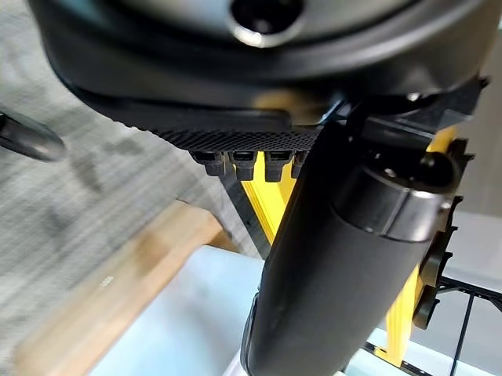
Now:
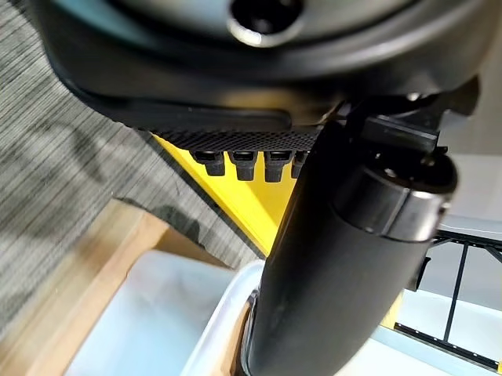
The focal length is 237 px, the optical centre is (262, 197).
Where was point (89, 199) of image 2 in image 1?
[158, 198]
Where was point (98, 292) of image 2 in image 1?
[159, 273]
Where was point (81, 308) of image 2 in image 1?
[144, 283]
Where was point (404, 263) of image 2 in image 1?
on the gripper
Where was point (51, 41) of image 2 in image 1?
on the gripper
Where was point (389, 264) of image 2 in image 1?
on the gripper
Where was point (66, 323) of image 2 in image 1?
[130, 294]
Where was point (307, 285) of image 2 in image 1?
on the gripper
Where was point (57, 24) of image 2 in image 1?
on the gripper
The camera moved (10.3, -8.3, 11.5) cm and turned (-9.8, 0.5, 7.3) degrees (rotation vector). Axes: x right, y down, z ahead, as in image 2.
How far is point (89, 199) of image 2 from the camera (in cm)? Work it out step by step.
Same point in image 1: (158, 198)
Lens distortion: small
Without the rotation = (158, 198) rotated by (9.8, -0.5, -7.3) degrees = (153, 171)
Parallax in x = 153 - 89 = 64 px
Pixels from centre = 153 - 262 = -109 px
Depth = (focal length * move right - pixels from centre * move ahead) / parallax = (237 * 10.3 - (-109) * 11.5) / 64 = (2441.1 - (-1253.5)) / 64 = 3694.6 / 64 = 57.7 cm
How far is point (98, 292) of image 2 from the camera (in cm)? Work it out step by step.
Same point in image 1: (159, 273)
Lens distortion: small
Without the rotation = (159, 273) rotated by (9.8, -0.5, -7.3) degrees = (169, 242)
Parallax in x = 169 - 98 = 71 px
Pixels from centre = 169 - 262 = -93 px
Depth = (focal length * move right - pixels from centre * move ahead) / parallax = (237 * 10.3 - (-93) * 11.5) / 71 = (2441.1 - (-1069.5)) / 71 = 3510.6 / 71 = 49.4 cm
